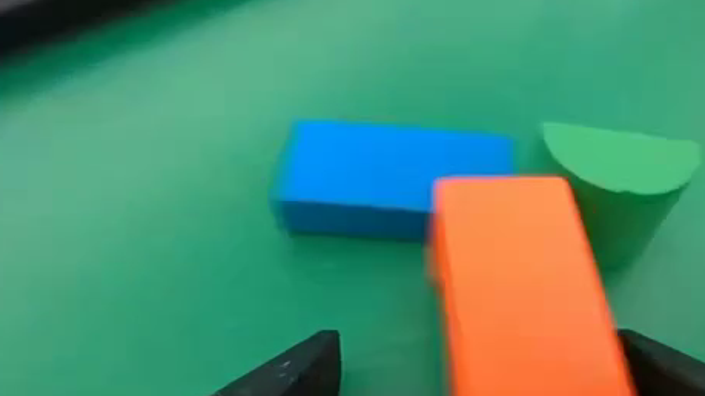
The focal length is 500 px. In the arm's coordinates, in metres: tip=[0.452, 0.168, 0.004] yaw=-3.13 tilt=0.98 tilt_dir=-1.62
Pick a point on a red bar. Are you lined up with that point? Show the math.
Red bar: at (527, 324)
Where the gripper would land if lowered straight down: (471, 360)
Error right in the picture: about 0.007 m
Error up in the picture: about -0.003 m
Picture right, in the arm's axes = (cos(yaw), sin(yaw)) = (cos(-3.13), sin(-3.13)) = (-1.000, -0.012)
Picture up, in the arm's axes = (-sin(yaw), cos(yaw)) = (0.012, -1.000)
Move = error right * picture right + error up * picture up = 0.007 * (-1.000, -0.012) + (-0.003) * (0.012, -1.000) = (-0.007, 0.003) m
Target = tip + move = (0.452, 0.168) + (-0.007, 0.003) = (0.445, 0.171) m
Length of the move = sqrt((-0.007)^2 + 0.003^2) = 0.008 m
Lined up (within 0.02 m)? 0.008 < 0.02, so yes
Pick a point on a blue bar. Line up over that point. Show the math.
Blue bar: at (383, 175)
Where the gripper would land if lowered straight down: (471, 360)
Error right in the picture: about -0.021 m
Error up in the picture: about 0.048 m
Picture right, in the arm's axes = (cos(yaw), sin(yaw)) = (cos(-3.13), sin(-3.13)) = (-1.000, -0.012)
Picture up, in the arm's axes = (-sin(yaw), cos(yaw)) = (0.012, -1.000)
Move = error right * picture right + error up * picture up = -0.021 * (-1.000, -0.012) + 0.048 * (0.012, -1.000) = (0.022, -0.048) m
Target = tip + move = (0.452, 0.168) + (0.022, -0.048) = (0.474, 0.120) m
Length of the move = sqrt(0.022^2 + (-0.048)^2) = 0.053 m
Lined up before the move (within 0.02 m)? 0.053 >= 0.02, so no
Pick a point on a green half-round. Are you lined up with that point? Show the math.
Green half-round: at (622, 168)
Where the gripper would land if lowered straight down: (471, 360)
Error right in the picture: about 0.033 m
Error up in the picture: about 0.037 m
Picture right, in the arm's axes = (cos(yaw), sin(yaw)) = (cos(-3.13), sin(-3.13)) = (-1.000, -0.012)
Picture up, in the arm's axes = (-sin(yaw), cos(yaw)) = (0.012, -1.000)
Move = error right * picture right + error up * picture up = 0.033 * (-1.000, -0.012) + 0.037 * (0.012, -1.000) = (-0.033, -0.037) m
Target = tip + move = (0.452, 0.168) + (-0.033, -0.037) = (0.419, 0.131) m
Length of the move = sqrt((-0.033)^2 + (-0.037)^2) = 0.050 m
Lined up (within 0.02 m)? 0.050 >= 0.02, so no
